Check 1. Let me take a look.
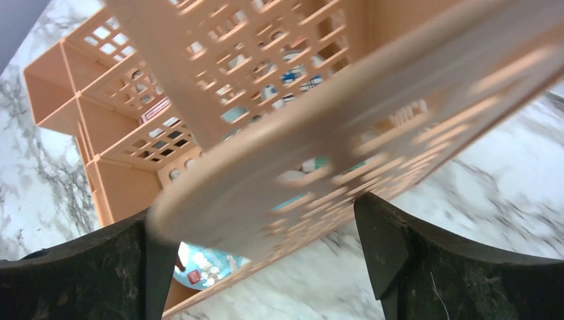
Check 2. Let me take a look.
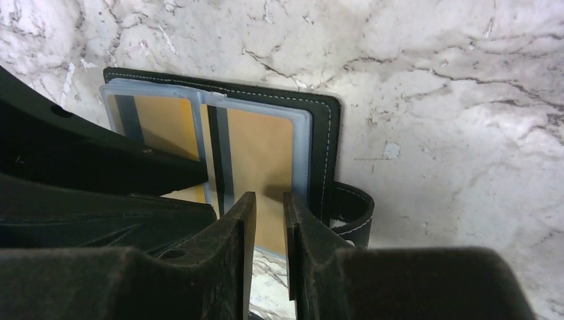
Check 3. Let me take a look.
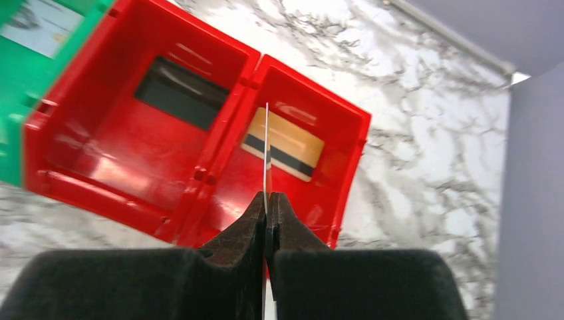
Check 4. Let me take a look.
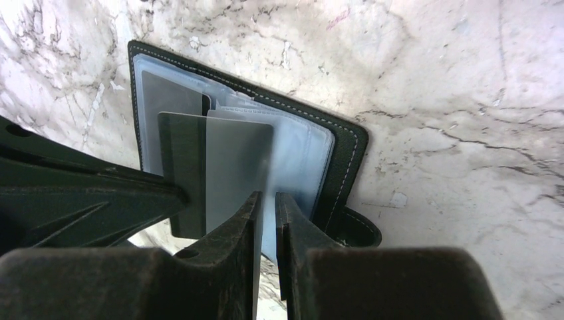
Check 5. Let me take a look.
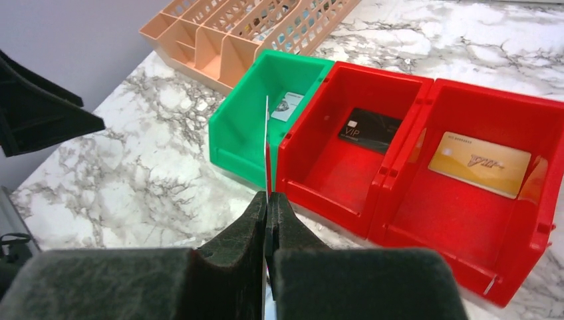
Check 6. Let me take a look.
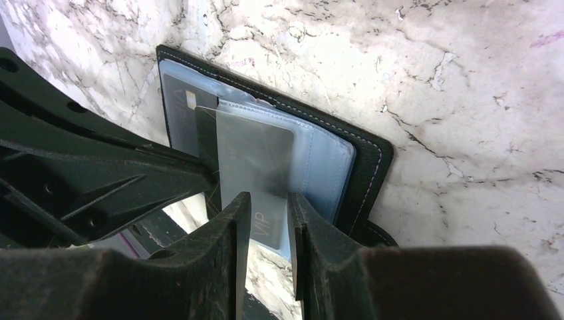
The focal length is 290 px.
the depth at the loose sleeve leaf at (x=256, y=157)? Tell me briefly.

Roughly 0.152 m from the viewpoint.

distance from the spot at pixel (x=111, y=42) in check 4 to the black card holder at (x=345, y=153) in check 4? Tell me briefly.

I'd say 0.181 m.

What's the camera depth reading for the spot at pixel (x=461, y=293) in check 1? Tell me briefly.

Somewhere near 0.063 m.

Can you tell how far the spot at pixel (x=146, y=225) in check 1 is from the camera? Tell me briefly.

The spot at pixel (x=146, y=225) in check 1 sits about 0.102 m away.

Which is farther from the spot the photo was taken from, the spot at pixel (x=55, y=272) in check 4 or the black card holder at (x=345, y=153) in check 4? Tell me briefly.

the black card holder at (x=345, y=153) in check 4

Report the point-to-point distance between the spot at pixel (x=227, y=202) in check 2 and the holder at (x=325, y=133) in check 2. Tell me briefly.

Looks like 0.079 m.

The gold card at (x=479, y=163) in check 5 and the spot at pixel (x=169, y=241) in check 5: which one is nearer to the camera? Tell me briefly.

The gold card at (x=479, y=163) in check 5, I think.

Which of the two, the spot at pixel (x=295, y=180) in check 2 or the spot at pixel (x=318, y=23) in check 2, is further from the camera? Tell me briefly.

The spot at pixel (x=295, y=180) in check 2 is more distant.

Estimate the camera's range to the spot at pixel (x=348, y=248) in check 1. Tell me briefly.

About 0.282 m from the camera.

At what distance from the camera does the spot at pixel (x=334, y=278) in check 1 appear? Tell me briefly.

0.281 m from the camera.

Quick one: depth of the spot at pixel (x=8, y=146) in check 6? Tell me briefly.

Around 0.123 m.

